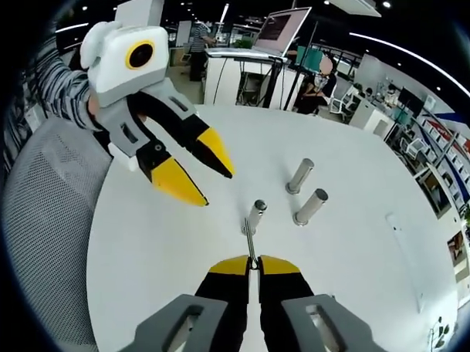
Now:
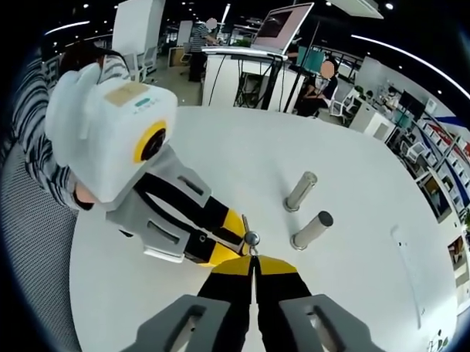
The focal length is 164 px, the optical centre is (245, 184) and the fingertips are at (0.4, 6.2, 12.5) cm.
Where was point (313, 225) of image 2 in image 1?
[312, 200]
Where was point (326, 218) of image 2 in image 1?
[322, 193]
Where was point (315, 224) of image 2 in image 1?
[313, 199]
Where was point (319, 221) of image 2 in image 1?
[316, 195]
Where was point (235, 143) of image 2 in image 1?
[241, 137]
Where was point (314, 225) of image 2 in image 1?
[312, 199]
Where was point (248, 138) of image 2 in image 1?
[252, 133]
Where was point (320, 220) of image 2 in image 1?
[317, 195]
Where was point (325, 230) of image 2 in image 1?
[322, 204]
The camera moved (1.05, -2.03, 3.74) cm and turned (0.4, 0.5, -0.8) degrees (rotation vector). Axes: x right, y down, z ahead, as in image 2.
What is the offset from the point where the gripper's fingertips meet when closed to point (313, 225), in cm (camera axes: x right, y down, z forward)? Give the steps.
In image 1: (312, 200)
Lens distortion: too large to triangulate
Depth ≈ 16.0 cm
Right of the camera ≈ 7.3 cm
Down from the camera ≈ 4.3 cm
From the fingertips = (right, down, depth) - fingertips = (7.3, 4.3, 16.0) - (0.4, 6.2, 12.5) = (6.9, -1.9, 3.5) cm
Is that point where the fingertips would close? no
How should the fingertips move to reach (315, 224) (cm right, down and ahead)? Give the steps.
In image 1: (313, 199)
Lens distortion: too large to triangulate
Depth ≈ 15.7 cm
Right of the camera ≈ 7.3 cm
Down from the camera ≈ 4.2 cm
From the fingertips = (right, down, depth) - fingertips = (7.3, 4.2, 15.7) - (0.4, 6.2, 12.5) = (6.9, -2.0, 3.2) cm
Is that point where the fingertips would close? no
